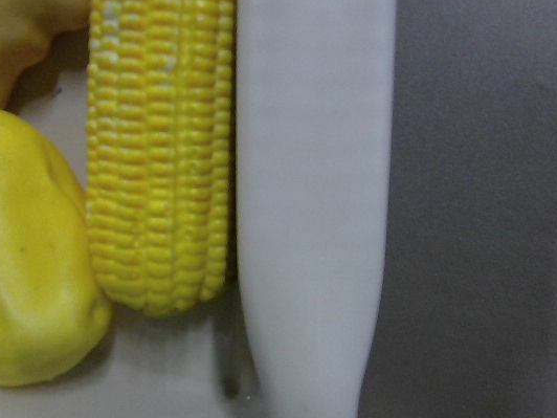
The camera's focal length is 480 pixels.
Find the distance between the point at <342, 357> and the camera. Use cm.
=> 11.8 cm
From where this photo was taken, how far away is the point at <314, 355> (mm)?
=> 117 mm
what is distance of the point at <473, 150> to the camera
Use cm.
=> 17.4 cm
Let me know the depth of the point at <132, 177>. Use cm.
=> 14.2 cm
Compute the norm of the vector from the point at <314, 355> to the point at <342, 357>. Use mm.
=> 7 mm
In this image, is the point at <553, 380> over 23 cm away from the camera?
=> No
